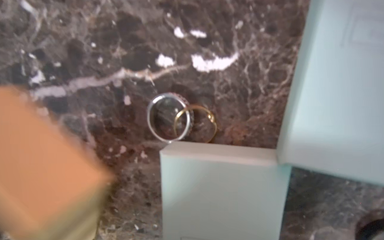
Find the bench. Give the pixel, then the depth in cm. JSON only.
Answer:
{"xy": [57, 25], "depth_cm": 11.7}

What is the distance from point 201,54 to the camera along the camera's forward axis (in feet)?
0.315

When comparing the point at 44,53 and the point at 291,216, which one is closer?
the point at 291,216

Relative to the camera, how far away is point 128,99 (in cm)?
10.9

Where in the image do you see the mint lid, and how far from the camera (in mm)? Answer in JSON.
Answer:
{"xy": [224, 199], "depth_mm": 76}

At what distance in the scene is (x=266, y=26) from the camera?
0.087 meters

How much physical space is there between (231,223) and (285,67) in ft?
0.216

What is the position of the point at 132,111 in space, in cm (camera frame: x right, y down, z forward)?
(-3.0, -0.3, 10.9)

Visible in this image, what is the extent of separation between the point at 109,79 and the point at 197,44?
0.048 metres

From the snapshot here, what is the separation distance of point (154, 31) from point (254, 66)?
1.94 inches

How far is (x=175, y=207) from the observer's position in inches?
3.16

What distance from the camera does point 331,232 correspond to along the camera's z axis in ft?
0.275

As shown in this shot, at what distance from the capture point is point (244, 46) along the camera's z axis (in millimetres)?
90

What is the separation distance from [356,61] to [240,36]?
0.048m

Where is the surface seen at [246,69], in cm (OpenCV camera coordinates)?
(2.5, -2.1, 9.1)

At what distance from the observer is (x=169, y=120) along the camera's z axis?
0.340 feet

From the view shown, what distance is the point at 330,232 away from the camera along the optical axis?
84mm

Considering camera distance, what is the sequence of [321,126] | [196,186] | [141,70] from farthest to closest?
[141,70] > [196,186] > [321,126]

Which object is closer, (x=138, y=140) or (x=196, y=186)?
(x=196, y=186)
